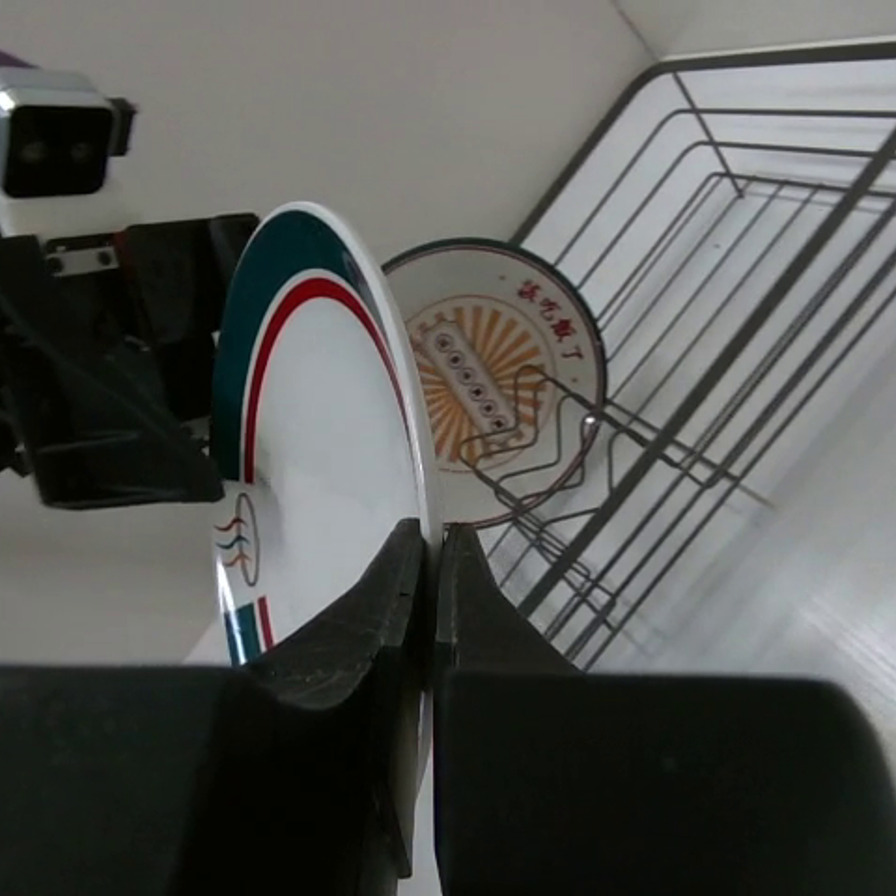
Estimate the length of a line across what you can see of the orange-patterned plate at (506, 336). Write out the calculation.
True size ≈ 18.8 cm
Edge pixels: (476, 239), (540, 500)
Size in the image = √((540 - 476)² + (500 - 239)²) = 269 px
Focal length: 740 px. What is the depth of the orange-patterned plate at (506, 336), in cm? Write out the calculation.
Depth = focal length · true size / size in the image = 740 · 18.8 / 269 = 51.7 cm
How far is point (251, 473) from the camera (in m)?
0.26
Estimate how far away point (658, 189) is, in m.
0.60
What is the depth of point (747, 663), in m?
0.38
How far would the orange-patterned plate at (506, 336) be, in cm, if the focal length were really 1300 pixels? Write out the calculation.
Depth = focal length · true size / size in the image = 1300 · 18.8 / 269 = 90.9 cm
